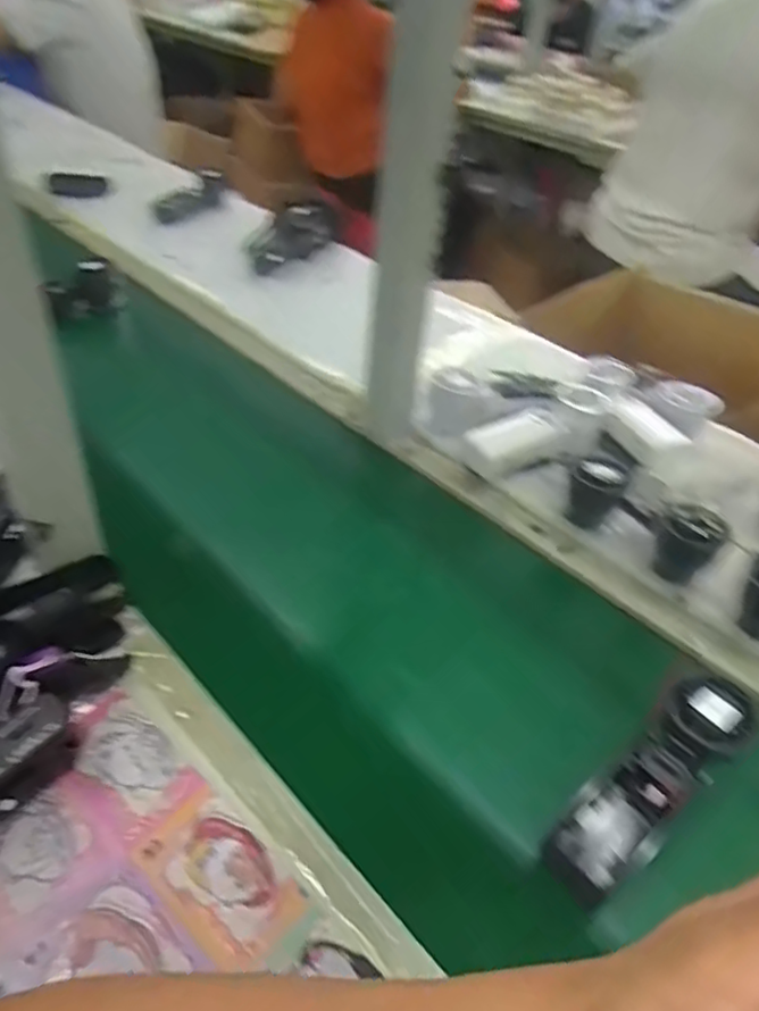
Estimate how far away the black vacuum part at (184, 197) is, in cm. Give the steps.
Edges: (153, 213), (225, 182)
Actual size ≈ 14.1 cm
Apparent size = sqrt((225 - 153)^2 + (213 - 182)^2) = 78 px
Focal length ≈ 670 px
Depth = focal length * actual size / apparent size = 670 * 14.1 / 78 = 121.1 cm
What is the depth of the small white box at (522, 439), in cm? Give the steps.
Edges: (464, 463), (564, 425)
Actual size ≈ 10.6 cm
Apparent size = sqrt((564 - 464)^2 + (463 - 425)^2) = 107 px
Depth = focal length * actual size / apparent size = 670 * 10.6 / 107 = 66.4 cm
